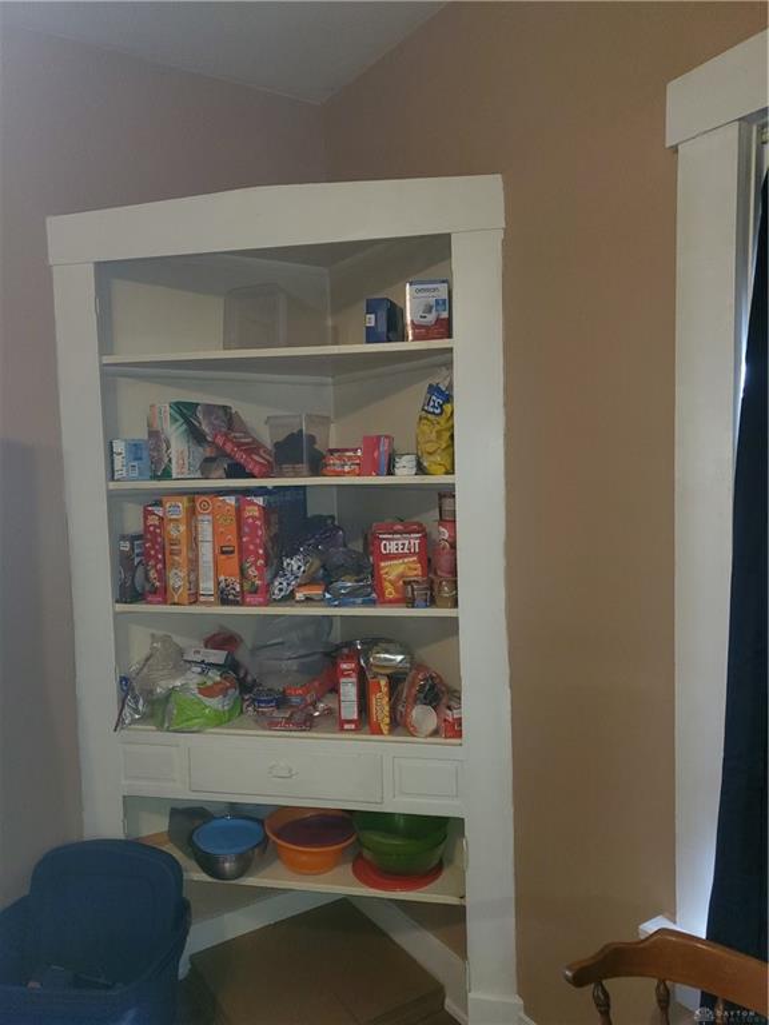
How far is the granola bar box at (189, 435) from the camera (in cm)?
240.2
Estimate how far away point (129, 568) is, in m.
2.329
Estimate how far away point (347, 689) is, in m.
2.166
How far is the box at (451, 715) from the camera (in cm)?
215.7
